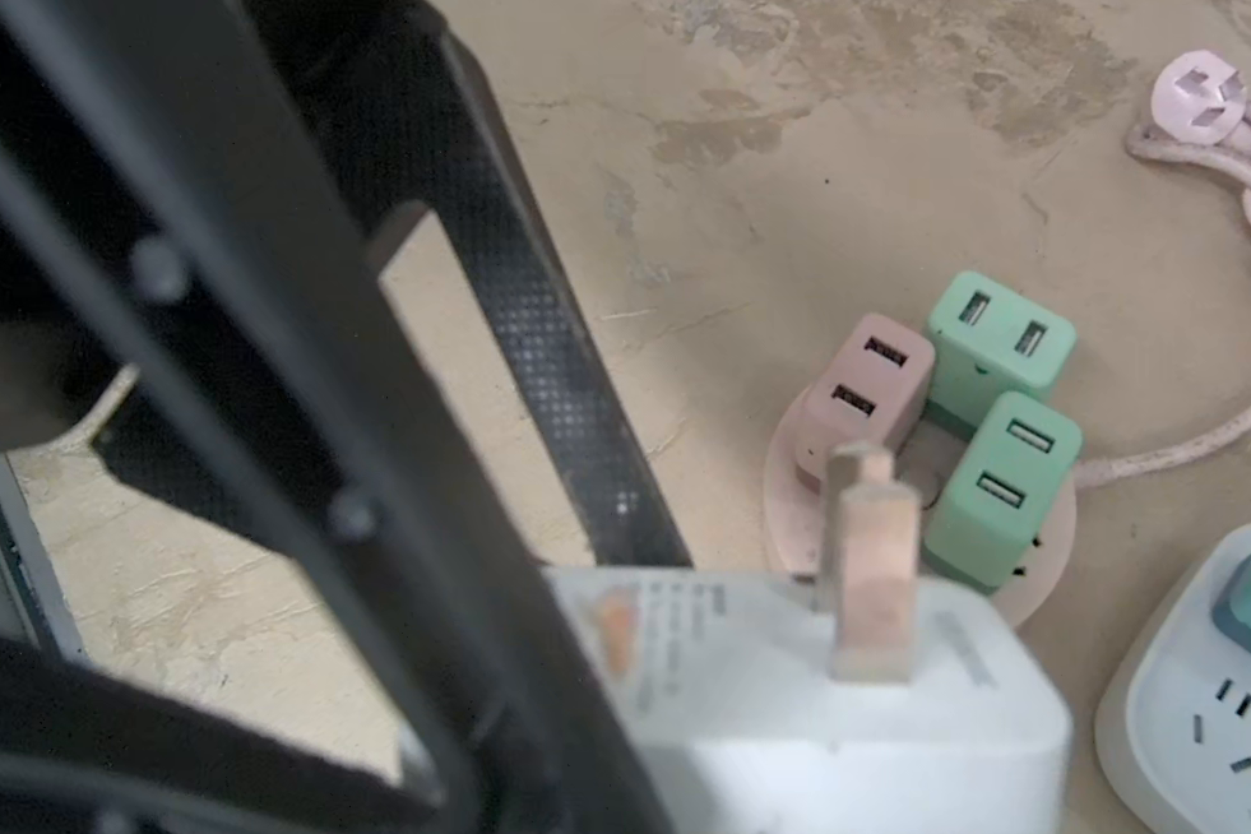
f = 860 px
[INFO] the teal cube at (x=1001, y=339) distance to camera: 24.9 centimeters
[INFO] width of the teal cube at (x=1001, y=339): 3.8 centimeters
